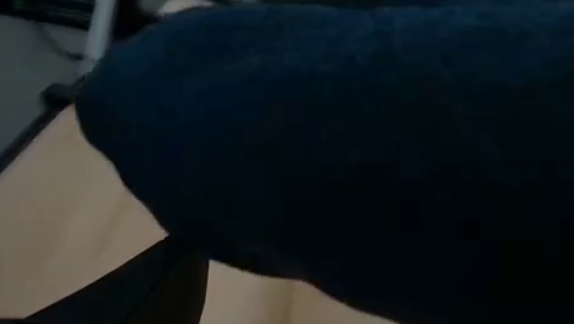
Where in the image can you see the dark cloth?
(424, 142)

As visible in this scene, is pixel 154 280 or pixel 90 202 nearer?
pixel 154 280

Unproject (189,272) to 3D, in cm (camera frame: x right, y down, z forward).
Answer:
(-2.1, 2.4, 8.5)

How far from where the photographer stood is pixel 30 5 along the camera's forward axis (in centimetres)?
61.4

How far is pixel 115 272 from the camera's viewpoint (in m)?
0.071

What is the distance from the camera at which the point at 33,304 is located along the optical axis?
325mm

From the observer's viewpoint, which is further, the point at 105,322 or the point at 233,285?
the point at 233,285

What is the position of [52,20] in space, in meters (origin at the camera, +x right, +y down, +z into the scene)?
(-0.377, -0.227, 0.620)

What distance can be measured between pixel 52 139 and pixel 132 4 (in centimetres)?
23.6

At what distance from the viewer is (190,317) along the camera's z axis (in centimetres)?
8.8

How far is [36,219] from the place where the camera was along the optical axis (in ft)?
1.268

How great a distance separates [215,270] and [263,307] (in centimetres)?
5.8

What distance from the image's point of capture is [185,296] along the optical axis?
8.3cm

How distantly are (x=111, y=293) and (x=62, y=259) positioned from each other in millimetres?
356

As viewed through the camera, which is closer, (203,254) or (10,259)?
(203,254)

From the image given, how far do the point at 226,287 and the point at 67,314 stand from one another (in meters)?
0.326

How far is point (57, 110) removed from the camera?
50.5cm

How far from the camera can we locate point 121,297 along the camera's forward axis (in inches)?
2.45
